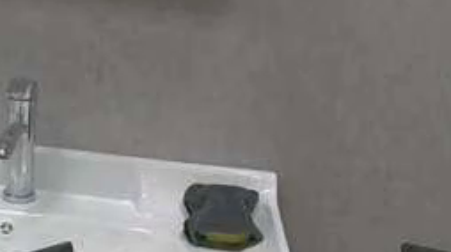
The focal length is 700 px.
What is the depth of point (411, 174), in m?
1.093
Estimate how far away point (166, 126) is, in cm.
109.7
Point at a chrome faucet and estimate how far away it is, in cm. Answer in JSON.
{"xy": [13, 146], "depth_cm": 95.2}
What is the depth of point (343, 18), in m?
1.046
